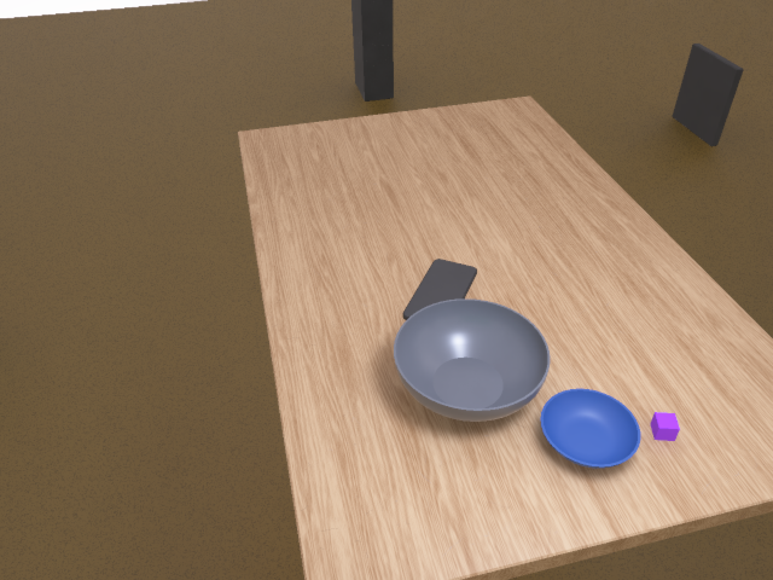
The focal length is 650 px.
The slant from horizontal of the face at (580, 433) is 0°.
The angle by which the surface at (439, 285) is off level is 0°.
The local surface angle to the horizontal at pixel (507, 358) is 35°.
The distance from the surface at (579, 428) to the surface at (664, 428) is 9 centimeters.
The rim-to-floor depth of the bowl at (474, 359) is 6 centimeters.
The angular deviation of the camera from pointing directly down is 50°.
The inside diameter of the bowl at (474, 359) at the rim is 18 centimeters.
